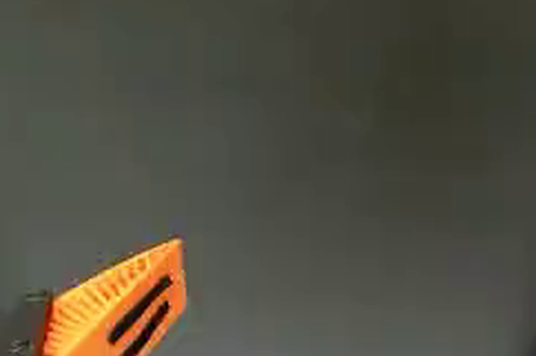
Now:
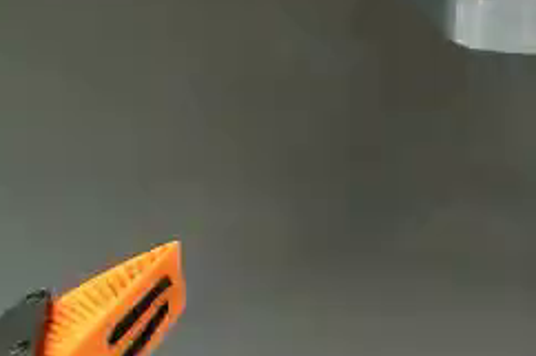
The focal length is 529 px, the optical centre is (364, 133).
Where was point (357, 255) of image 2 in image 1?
[426, 40]
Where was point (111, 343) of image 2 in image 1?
on the gripper
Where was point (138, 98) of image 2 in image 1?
out of view
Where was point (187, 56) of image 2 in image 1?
out of view
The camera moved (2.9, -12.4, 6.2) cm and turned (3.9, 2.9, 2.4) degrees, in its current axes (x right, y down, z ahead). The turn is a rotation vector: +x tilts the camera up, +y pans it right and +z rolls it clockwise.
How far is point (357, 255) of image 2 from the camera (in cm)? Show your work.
Same point in image 1: (426, 40)
Lens distortion: small
With the camera's turn undone = (426, 40) rotated by (-3.9, -2.9, -2.4) degrees = (395, 75)
Parallax in y = 75 - 255 = -180 px
Pixels from centre = 75 - 133 = -58 px
Depth = (focal length * move down - pixels from centre * move ahead) / parallax = (529 * (-12.4) - (-58) * 6.2) / (-180) = (-6559.6 - (-359.6)) / (-180) = -6200 / (-180) = 34.4 cm
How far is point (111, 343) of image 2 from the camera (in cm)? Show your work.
Same point in image 1: it moves with the camera, so can't triangulate
Estimated depth: about 14.5 cm
